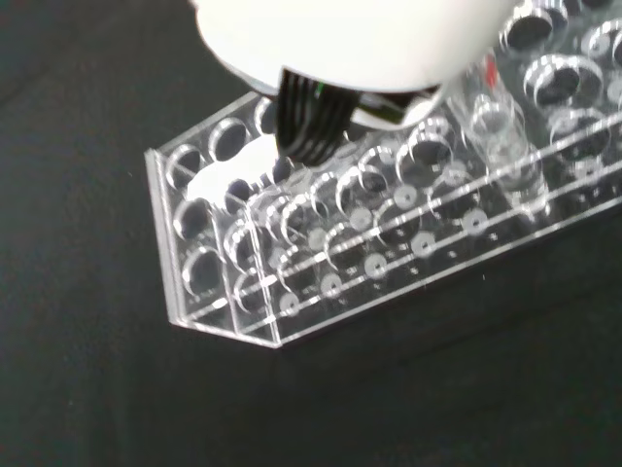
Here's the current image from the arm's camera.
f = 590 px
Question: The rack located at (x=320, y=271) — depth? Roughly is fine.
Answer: 28 cm

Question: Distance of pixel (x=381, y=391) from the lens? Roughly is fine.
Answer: 26 cm

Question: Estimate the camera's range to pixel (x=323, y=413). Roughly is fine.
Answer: 27 cm

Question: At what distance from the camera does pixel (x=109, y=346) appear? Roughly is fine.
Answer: 34 cm

